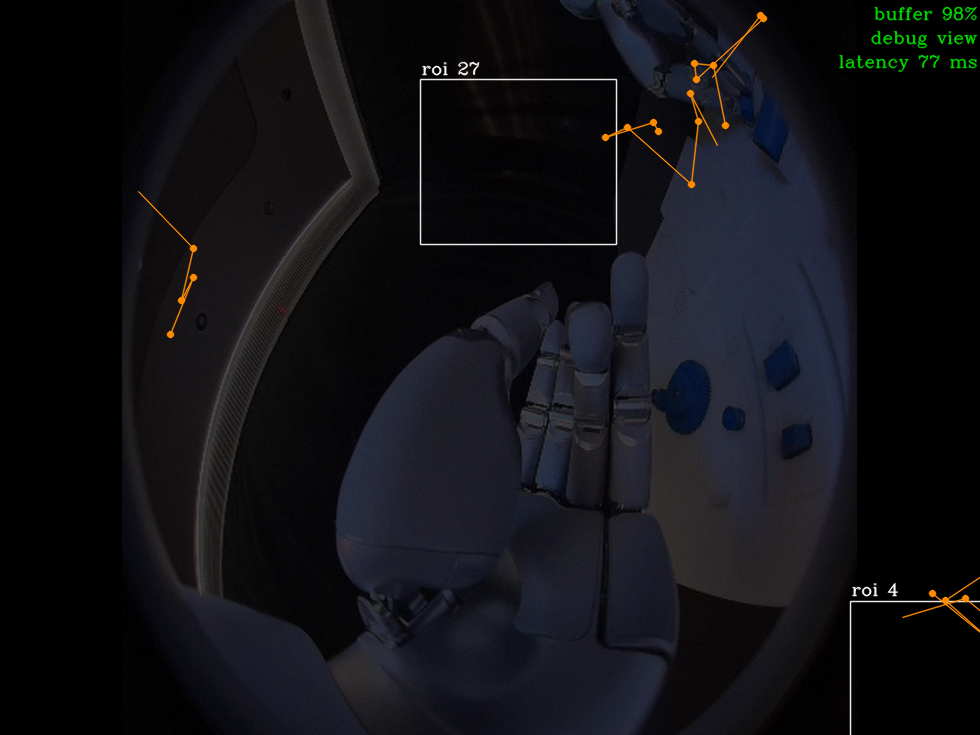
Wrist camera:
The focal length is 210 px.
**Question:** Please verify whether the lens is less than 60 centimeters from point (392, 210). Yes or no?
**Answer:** no

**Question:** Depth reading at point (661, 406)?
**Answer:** approx. 19 centimeters

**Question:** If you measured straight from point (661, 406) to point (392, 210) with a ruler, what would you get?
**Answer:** approx. 150 centimeters

